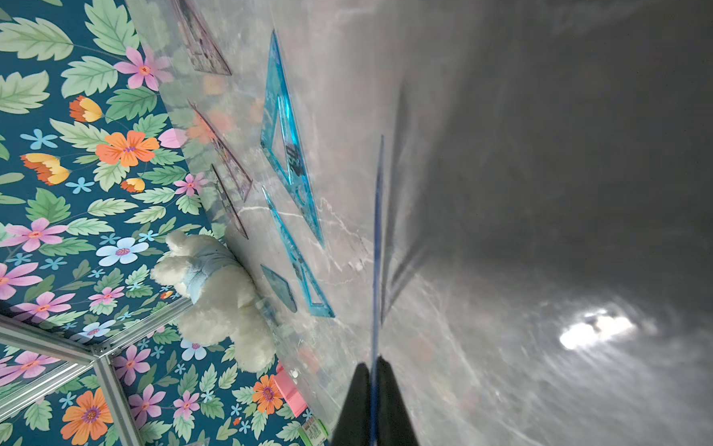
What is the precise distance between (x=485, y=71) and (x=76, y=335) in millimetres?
1038

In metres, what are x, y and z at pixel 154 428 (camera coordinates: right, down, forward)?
(-0.561, 0.536, 0.776)

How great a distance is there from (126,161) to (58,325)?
0.478m

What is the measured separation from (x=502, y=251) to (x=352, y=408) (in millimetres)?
59

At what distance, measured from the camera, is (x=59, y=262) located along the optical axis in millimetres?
541

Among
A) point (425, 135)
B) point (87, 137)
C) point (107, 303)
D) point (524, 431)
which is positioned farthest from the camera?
point (107, 303)

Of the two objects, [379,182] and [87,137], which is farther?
[87,137]

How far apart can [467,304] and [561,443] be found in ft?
0.177

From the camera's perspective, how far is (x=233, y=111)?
208mm

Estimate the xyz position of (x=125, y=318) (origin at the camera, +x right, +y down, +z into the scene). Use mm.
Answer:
(-662, 256, 800)

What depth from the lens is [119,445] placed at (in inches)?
29.09

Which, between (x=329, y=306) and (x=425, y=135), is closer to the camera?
(x=425, y=135)

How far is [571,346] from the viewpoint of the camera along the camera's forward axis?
75 millimetres

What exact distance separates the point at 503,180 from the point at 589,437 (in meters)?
0.082

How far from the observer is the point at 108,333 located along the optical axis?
0.806 metres

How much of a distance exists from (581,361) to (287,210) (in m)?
0.184

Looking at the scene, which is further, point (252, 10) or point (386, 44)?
point (252, 10)

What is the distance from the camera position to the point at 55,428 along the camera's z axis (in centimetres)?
73.1

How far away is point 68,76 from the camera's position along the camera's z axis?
356 mm

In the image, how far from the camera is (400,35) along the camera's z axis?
0.076 metres

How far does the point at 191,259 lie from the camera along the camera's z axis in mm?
479

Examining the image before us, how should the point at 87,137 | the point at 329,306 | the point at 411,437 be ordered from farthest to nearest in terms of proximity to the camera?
the point at 87,137
the point at 329,306
the point at 411,437

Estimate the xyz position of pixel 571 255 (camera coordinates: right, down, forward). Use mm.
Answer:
(53, 8, 65)
